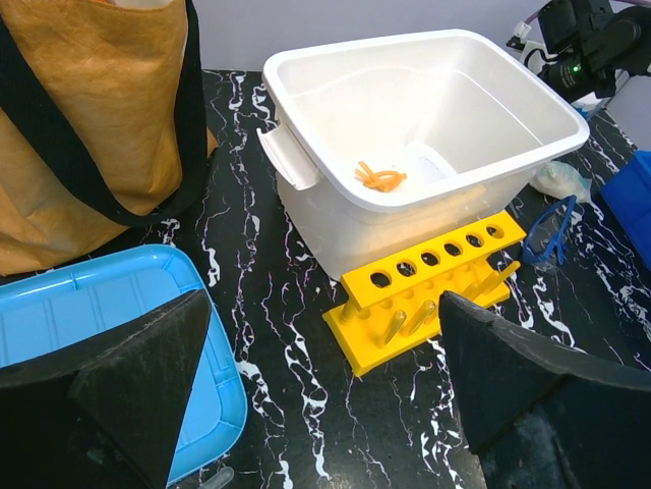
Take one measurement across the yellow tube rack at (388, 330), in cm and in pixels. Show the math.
Actual span ≈ 24.5 cm
Opposite edges: (334, 334), (525, 233)
Span in the image = √((525 - 334)² + (334 - 233)²) = 216 px
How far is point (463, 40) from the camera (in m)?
0.52
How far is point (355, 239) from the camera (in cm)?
39.9
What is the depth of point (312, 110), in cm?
49.0
